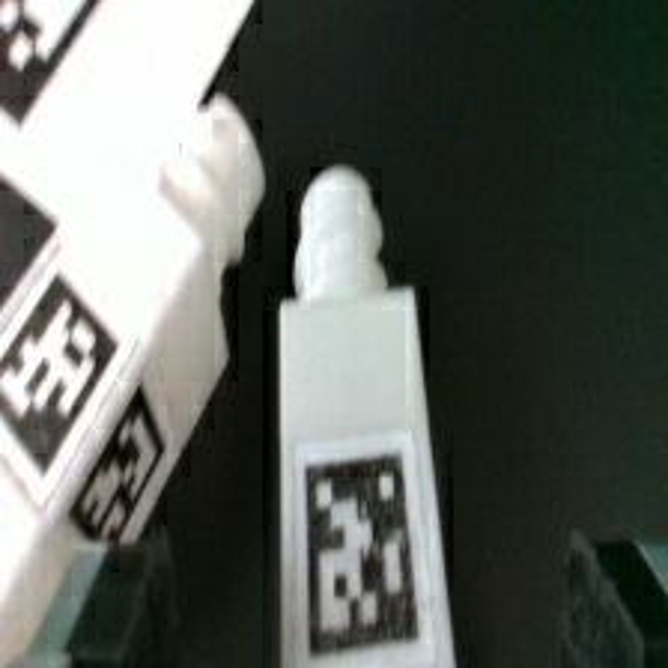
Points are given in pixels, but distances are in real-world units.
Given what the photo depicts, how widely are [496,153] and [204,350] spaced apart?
0.332 feet

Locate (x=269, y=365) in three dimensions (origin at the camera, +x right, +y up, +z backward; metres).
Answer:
(-0.019, -0.006, -0.133)

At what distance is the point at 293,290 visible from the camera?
0.140 metres

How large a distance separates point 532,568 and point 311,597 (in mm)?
64

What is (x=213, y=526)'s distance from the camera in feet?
0.394

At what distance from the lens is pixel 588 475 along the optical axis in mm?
128

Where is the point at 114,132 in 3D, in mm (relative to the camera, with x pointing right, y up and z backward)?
(-72, 36, -153)

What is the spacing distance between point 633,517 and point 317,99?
117mm

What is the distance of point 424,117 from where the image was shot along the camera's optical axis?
161mm

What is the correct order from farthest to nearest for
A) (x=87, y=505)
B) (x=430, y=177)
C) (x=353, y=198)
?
(x=430, y=177)
(x=353, y=198)
(x=87, y=505)

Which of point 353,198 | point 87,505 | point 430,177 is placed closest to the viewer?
point 87,505

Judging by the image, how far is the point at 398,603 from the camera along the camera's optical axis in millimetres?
86

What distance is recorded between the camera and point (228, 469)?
0.124 meters

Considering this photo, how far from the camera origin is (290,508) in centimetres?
9.2

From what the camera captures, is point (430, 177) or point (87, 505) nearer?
point (87, 505)

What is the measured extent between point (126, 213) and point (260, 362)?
4.1 centimetres

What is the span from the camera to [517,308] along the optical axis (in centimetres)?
14.2

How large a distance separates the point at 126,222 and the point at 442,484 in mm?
87

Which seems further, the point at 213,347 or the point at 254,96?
the point at 254,96

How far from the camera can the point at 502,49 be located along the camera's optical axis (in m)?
0.171

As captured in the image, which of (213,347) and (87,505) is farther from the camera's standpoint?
(213,347)

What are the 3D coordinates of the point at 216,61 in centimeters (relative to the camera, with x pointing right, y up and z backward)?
(-4.2, 5.2, -16.4)

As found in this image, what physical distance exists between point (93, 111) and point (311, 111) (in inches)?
2.81
